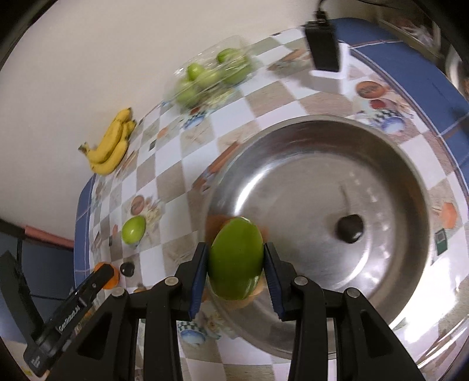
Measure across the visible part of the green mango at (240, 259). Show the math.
Physical size ~ 3.3 cm
Edges: (209, 258), (263, 261)
Size in pixels = sqrt((263 - 209)**2 + (261 - 258)**2) = 54 px
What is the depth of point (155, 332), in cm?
4.6
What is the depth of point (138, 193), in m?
0.320
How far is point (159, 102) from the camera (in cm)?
40.7
